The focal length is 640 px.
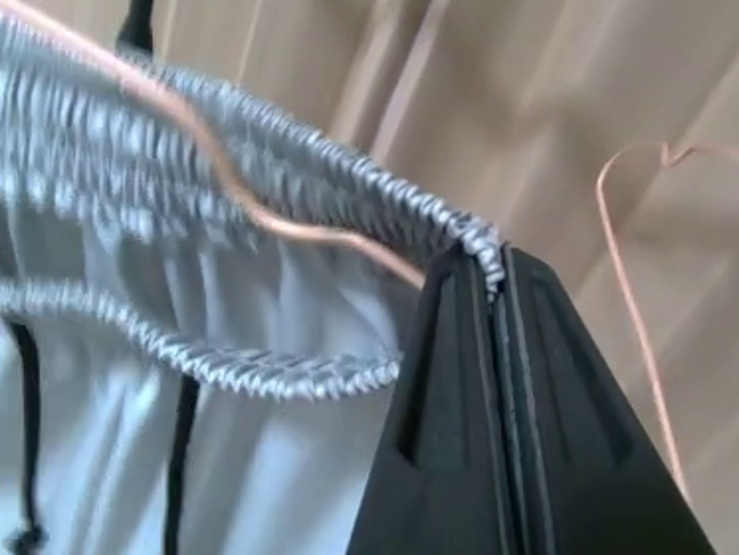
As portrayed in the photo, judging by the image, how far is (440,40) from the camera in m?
0.64

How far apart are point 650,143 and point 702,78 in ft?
0.22

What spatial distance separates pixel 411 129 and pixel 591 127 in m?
0.20

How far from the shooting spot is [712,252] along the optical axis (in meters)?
0.54

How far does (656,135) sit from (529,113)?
125 mm

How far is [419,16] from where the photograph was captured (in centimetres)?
62.8

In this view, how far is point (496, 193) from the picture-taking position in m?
0.67

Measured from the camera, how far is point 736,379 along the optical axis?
0.56m

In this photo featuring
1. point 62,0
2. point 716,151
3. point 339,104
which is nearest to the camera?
point 716,151

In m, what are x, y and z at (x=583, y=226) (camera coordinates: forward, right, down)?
(0.632, 0.216, -0.051)

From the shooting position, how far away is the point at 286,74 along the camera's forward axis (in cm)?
79.0

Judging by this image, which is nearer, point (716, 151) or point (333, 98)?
point (716, 151)

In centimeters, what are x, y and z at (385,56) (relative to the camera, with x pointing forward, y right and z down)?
(65.7, 1.8, -22.2)

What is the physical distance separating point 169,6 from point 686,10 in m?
0.63

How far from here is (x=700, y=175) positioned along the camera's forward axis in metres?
0.53

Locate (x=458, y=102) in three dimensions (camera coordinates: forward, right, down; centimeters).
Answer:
(66.6, 9.4, -18.1)

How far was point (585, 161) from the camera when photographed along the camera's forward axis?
0.60 metres

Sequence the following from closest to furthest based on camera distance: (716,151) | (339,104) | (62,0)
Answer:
(716,151), (339,104), (62,0)

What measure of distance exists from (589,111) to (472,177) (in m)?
0.15

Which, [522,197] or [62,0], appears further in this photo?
[62,0]

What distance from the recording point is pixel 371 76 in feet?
2.21

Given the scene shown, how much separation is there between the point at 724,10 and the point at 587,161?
172mm

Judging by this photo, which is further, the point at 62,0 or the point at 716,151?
the point at 62,0
